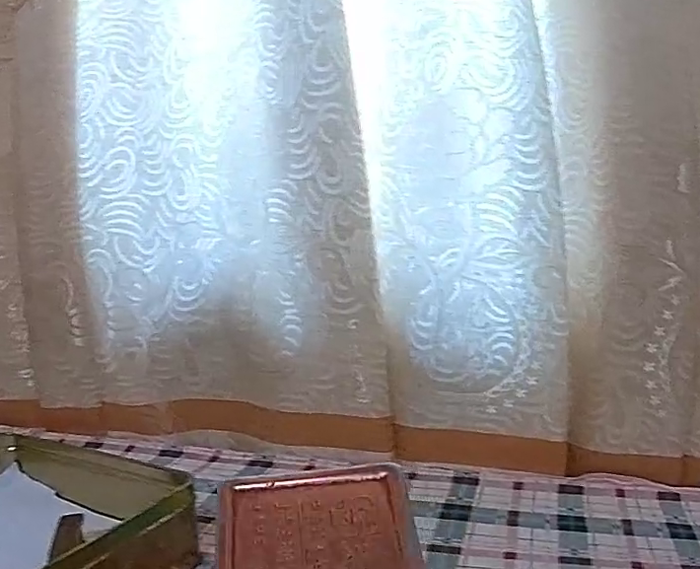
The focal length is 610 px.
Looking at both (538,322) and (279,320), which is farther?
(279,320)

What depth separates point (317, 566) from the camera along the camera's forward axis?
106 millimetres

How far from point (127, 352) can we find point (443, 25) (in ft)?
1.284

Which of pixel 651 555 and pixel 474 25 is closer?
pixel 651 555

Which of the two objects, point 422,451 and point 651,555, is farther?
point 422,451

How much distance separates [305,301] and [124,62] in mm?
275

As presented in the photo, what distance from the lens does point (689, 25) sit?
1.290ft

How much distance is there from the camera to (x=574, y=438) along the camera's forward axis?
0.462m

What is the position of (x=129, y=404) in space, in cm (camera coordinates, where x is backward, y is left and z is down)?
(-53.8, 20.8, 10.8)

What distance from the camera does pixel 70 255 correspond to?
1.725 feet

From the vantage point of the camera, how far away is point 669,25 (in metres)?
0.399

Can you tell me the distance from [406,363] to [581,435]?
156 millimetres

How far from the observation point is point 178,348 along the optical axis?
0.548m

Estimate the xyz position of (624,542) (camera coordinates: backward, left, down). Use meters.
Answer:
(-0.346, -0.186, 0.161)

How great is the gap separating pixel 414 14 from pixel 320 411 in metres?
0.337

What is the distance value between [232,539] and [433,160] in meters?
0.384

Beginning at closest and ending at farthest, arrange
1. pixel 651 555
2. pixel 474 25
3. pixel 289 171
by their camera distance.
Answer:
pixel 651 555, pixel 474 25, pixel 289 171

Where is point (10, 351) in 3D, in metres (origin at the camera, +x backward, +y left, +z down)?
(-0.574, 0.362, 0.056)

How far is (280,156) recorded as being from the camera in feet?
1.572

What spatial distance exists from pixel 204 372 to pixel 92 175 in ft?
0.694

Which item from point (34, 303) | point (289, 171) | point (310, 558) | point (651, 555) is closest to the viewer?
point (310, 558)

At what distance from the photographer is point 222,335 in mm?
542

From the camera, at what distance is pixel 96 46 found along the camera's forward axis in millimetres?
491
